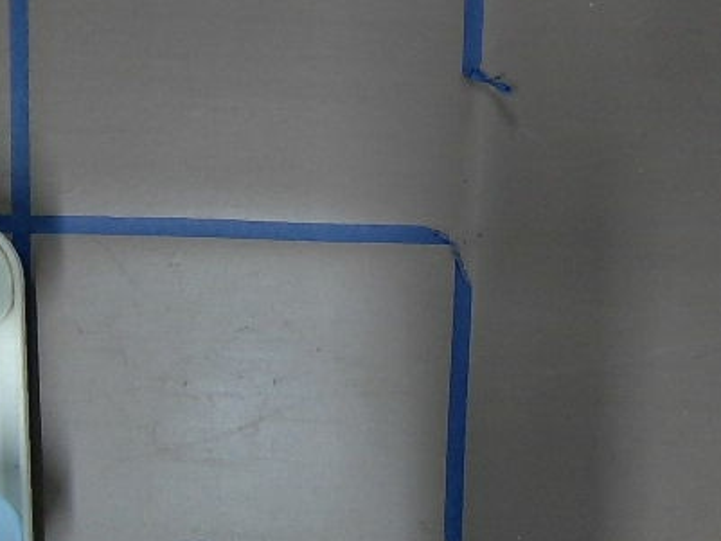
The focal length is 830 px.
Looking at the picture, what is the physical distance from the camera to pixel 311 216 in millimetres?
451

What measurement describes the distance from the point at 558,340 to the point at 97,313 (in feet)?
0.83

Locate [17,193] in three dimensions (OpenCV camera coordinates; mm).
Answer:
(-185, -42, 460)

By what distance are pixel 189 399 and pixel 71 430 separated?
69 mm

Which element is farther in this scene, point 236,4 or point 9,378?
point 9,378

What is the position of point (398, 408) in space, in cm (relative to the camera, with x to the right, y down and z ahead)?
(2.1, 7.6, 46.0)

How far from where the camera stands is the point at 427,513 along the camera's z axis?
46.5cm

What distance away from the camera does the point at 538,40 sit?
43.4 centimetres

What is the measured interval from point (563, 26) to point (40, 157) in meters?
0.29

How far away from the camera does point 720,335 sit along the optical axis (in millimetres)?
445

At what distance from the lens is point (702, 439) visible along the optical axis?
17.79 inches

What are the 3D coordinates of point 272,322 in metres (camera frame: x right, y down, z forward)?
(-0.048, 0.028, 0.459)

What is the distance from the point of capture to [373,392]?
1.508 ft

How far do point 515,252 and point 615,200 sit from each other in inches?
2.39

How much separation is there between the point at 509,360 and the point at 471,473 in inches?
2.64

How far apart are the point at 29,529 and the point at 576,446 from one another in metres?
0.30

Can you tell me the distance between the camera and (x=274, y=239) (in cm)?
45.4

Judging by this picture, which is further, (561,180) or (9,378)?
(9,378)

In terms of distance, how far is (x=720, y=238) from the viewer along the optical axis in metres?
0.44

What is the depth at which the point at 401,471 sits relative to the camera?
464 mm
